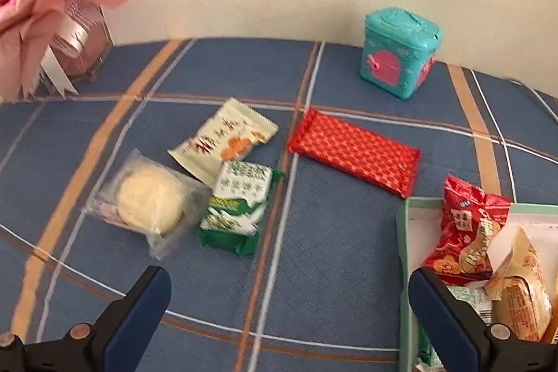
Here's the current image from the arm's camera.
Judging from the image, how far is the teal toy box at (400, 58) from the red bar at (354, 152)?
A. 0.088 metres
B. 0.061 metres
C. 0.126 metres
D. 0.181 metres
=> C
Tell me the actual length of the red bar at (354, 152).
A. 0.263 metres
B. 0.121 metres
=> B
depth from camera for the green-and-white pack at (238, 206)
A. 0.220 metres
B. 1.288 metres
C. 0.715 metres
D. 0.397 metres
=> A
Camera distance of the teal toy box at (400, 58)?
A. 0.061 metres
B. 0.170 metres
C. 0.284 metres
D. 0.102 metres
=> C
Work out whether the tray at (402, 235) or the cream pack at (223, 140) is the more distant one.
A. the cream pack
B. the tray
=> A
